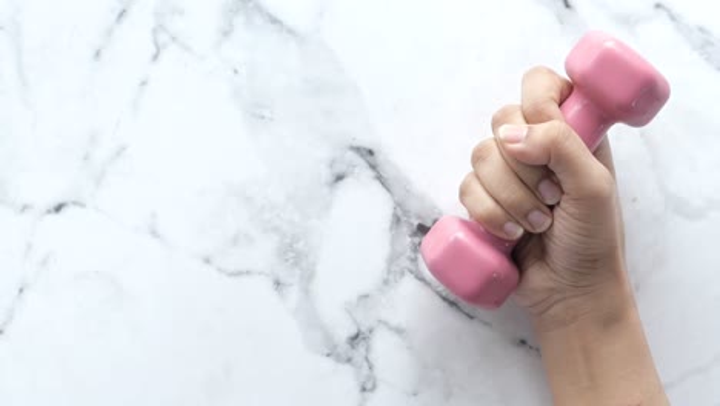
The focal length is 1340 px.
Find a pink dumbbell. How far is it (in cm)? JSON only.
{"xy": [590, 117], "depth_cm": 75.0}
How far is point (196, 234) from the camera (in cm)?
81.4
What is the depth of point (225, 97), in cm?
81.4
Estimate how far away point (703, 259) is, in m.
0.823
